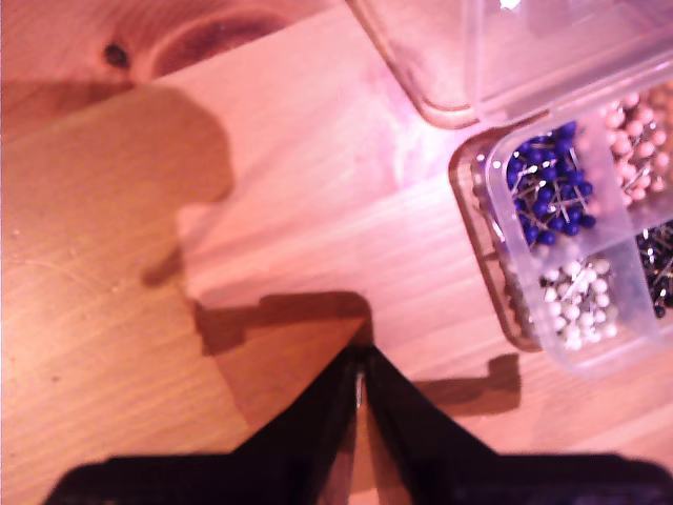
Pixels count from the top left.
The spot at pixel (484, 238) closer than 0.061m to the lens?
No
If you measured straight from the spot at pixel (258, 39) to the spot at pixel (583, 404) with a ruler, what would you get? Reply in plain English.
A straight line from the spot at pixel (258, 39) to the spot at pixel (583, 404) would be 0.14m long.
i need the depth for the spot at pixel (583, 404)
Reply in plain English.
The spot at pixel (583, 404) lies at roughly 0.14m from the camera.
